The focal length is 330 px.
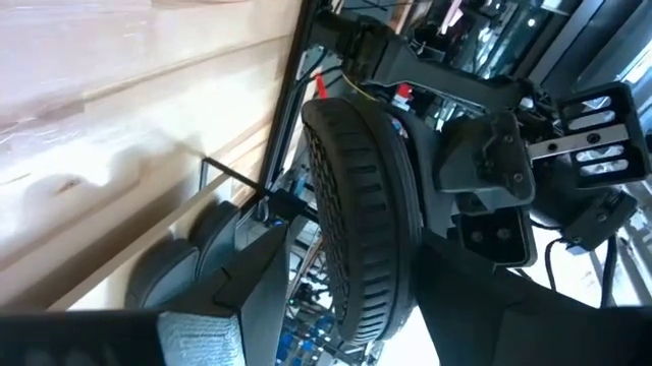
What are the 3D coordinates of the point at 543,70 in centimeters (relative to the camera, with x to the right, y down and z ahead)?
(244.8, -122.2, 367.4)

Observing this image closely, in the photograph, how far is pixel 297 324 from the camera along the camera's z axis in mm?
3728

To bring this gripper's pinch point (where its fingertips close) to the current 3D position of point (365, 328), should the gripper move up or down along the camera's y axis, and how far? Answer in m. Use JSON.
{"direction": "down", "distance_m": 0.029}

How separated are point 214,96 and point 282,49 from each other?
16.2 centimetres

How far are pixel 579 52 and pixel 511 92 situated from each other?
13.250ft

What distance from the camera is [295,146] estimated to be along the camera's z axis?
0.821m

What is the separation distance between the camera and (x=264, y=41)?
0.443 m

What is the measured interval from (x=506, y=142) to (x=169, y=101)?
29.7 cm

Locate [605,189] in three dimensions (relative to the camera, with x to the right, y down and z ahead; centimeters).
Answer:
(21.6, 0.8, 25.3)

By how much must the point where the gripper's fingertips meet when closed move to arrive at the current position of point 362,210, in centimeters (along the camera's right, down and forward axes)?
(0.0, -1.0, -1.4)

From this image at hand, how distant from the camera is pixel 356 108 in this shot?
108 mm

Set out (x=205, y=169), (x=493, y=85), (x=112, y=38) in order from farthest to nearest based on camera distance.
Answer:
(x=493, y=85), (x=205, y=169), (x=112, y=38)

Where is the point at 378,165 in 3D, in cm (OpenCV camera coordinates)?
(1.6, -0.4, 9.7)

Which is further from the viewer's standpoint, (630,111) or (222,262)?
(222,262)

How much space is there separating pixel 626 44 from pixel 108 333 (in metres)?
4.554

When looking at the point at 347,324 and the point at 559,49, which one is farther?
the point at 559,49

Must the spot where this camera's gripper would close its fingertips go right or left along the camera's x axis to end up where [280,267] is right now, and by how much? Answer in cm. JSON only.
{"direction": "left", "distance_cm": 2.2}

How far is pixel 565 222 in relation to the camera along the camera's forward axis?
0.267m

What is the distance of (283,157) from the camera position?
2.333 ft

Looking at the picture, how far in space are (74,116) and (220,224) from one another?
0.649ft

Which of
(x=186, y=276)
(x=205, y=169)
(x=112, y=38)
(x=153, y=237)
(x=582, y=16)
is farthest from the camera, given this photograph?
(x=582, y=16)

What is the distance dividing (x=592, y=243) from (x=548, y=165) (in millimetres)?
70

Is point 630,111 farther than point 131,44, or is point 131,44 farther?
point 131,44

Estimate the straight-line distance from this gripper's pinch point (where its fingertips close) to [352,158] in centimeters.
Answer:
2.8

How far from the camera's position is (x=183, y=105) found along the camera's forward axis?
1.148 feet

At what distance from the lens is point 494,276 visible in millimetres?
71

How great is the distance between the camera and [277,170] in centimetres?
72.5
